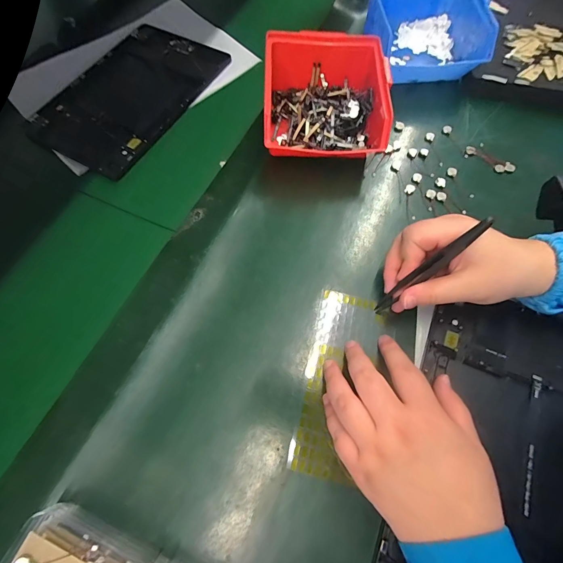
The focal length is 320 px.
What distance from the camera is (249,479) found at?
23.6 cm

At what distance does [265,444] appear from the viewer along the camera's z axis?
24.5 centimetres

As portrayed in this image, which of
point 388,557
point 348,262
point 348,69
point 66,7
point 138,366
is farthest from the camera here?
point 66,7

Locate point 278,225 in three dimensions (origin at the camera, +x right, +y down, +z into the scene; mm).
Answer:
(-3, -57, 322)

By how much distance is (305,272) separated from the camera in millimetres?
304

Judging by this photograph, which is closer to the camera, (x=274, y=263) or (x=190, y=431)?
(x=190, y=431)

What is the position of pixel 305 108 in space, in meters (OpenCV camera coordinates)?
(0.027, -0.192, 0.351)

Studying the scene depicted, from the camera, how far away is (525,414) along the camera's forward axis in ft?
0.82

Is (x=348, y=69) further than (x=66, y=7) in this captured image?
No

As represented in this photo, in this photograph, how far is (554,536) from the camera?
0.22 meters

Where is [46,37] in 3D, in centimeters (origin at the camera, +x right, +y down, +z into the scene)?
(-52.8, -54.8, 71.0)

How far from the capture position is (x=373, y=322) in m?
0.28

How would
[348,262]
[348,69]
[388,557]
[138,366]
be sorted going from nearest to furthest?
[388,557]
[138,366]
[348,262]
[348,69]

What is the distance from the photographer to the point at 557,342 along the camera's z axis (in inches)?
10.54

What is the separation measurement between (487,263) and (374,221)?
0.12m

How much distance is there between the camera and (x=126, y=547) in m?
0.21

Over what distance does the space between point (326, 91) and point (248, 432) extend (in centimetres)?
35.3

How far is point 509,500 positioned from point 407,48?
1.643 ft

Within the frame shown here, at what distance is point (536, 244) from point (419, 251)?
92 mm

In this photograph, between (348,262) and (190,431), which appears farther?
(348,262)

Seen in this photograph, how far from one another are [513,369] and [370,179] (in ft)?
0.73

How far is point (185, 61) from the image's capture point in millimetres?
422

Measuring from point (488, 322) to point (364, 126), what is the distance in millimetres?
235
